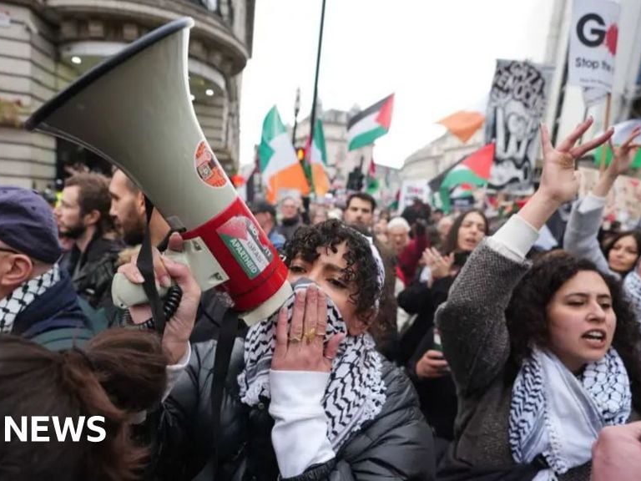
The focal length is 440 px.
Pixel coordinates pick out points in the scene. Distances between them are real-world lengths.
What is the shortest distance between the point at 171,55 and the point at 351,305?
848mm

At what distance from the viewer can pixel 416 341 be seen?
3151 mm

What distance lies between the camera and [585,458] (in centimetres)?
153

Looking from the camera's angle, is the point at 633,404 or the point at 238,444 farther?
the point at 633,404

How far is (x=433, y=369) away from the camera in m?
2.54

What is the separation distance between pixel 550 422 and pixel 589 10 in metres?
3.63

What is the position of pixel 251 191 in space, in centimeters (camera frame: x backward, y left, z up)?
(-875, 139, 97)

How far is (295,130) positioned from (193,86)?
390cm

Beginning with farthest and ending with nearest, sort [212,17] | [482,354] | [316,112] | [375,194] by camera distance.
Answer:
[375,194]
[212,17]
[316,112]
[482,354]

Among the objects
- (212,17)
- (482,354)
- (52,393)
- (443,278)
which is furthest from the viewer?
(212,17)

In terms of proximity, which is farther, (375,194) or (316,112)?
(375,194)

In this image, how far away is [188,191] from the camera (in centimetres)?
101

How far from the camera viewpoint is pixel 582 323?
1663 millimetres

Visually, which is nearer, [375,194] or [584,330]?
[584,330]

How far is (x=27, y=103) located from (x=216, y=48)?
5994mm

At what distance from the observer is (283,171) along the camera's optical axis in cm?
647

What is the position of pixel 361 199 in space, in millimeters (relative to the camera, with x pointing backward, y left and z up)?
(-5055, -454, 457)

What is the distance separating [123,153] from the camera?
0.97 metres

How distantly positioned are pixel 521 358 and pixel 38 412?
157 centimetres

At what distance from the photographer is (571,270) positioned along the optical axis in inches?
69.0

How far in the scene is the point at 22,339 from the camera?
2.22 ft

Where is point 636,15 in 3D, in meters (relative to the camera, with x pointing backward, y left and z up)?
(-19.83, -13.22, 9.48)

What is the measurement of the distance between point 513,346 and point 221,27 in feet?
46.8
